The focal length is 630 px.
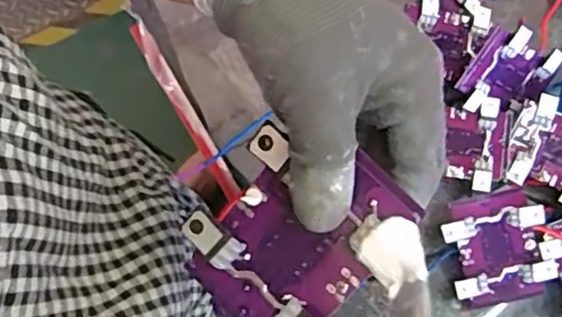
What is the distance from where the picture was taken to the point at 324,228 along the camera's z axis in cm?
25.6

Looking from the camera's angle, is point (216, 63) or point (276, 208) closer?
point (276, 208)

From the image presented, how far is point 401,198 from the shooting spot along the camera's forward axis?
0.256 meters

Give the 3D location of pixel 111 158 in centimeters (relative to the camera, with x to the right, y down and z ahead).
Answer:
(-9.0, 0.0, 34.1)

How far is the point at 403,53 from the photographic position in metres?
0.244

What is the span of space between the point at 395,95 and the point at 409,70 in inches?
0.45

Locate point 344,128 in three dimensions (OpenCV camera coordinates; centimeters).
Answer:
(2.5, -1.2, 24.1)

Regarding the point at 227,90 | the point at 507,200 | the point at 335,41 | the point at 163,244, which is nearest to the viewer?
the point at 335,41

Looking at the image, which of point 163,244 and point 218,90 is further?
point 218,90

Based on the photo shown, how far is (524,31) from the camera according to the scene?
54.3 cm

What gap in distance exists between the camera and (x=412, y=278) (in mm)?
235

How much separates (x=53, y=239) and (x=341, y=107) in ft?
0.400

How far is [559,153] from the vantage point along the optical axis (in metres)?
0.571

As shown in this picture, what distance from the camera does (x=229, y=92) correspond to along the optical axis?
63.8 cm

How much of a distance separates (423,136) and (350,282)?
6.9 centimetres

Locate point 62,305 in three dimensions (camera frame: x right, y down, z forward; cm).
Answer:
(-8.5, 5.8, 25.0)

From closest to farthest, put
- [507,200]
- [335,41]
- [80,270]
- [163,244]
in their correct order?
[335,41] < [80,270] < [163,244] < [507,200]

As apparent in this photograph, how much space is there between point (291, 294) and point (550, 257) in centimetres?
34.6

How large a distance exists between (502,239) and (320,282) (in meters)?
0.318

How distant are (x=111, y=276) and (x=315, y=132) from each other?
0.397 ft

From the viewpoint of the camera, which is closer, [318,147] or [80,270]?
[318,147]

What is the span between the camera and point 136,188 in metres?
0.334

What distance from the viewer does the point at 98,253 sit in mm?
291
